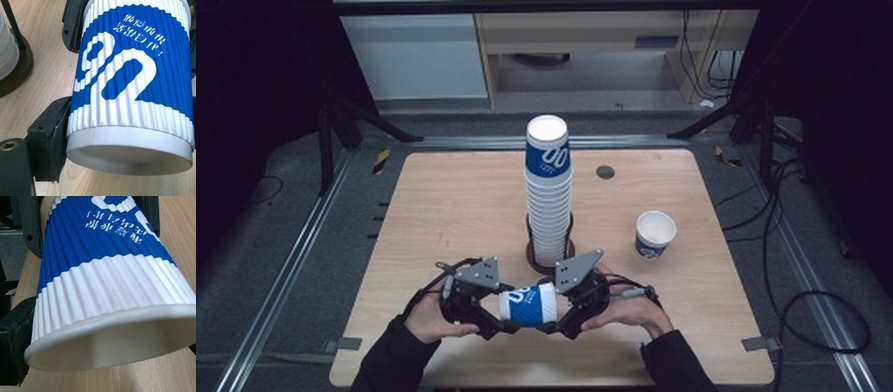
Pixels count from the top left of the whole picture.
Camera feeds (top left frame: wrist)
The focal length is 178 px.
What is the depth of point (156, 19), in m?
0.072
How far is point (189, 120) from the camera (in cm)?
6.6
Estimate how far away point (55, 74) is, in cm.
21.8
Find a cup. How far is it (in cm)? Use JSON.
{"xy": [130, 82], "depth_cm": 6.3}
